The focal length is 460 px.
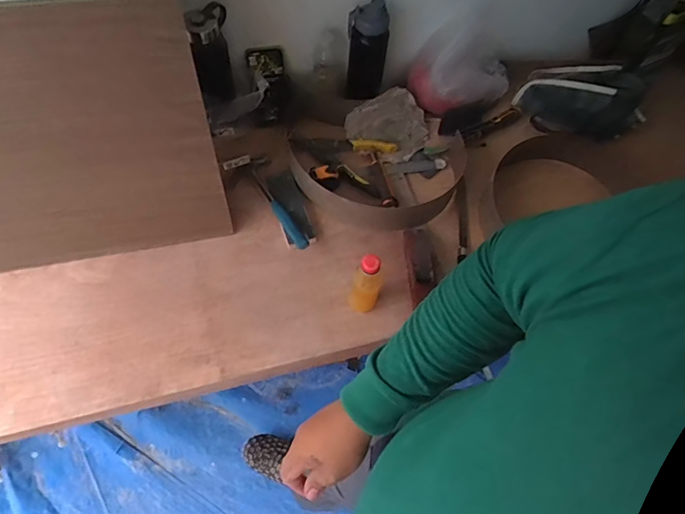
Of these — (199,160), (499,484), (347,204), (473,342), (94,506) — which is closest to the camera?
(499,484)

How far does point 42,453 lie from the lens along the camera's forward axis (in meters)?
1.253

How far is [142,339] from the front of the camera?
80.8 cm

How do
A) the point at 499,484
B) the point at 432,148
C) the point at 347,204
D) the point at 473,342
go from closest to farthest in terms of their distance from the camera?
the point at 499,484 → the point at 473,342 → the point at 347,204 → the point at 432,148

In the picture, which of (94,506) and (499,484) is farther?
(94,506)

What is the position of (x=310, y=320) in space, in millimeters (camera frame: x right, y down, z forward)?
(-58, 117, 842)

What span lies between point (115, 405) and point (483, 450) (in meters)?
0.695

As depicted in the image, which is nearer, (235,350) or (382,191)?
(235,350)

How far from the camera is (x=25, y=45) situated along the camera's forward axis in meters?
0.614

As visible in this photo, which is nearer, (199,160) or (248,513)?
(199,160)

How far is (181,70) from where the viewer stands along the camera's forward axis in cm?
67.0

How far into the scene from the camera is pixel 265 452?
124.7cm

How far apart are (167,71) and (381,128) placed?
49.7 centimetres

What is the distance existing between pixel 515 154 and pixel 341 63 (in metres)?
0.413

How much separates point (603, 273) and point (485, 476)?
12.0cm

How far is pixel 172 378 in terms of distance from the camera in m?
0.780

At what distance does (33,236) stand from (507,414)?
856 mm

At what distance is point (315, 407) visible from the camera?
137.1 cm

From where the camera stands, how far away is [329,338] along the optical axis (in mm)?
826

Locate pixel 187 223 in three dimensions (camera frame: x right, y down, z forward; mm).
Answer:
(-292, -64, 863)

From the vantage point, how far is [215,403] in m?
1.339

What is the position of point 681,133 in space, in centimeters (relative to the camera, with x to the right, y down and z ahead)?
(76.9, -27.9, 103.9)

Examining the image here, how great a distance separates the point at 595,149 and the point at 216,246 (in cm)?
85.6
